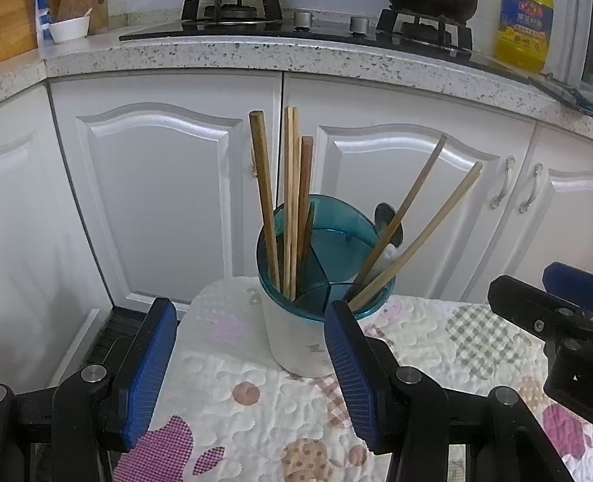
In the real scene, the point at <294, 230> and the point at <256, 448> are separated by 20.5 centimetres, point to point.
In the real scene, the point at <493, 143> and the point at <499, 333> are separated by 31.5 centimetres, point to point.
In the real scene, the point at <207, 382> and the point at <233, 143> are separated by 38.9 centimetres, point to point.
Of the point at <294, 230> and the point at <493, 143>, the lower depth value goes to the point at <294, 230>.
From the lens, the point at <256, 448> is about 27.2 centimetres away.
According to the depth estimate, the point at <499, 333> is 38.8 centimetres from the camera.
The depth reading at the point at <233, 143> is 56.0 centimetres.
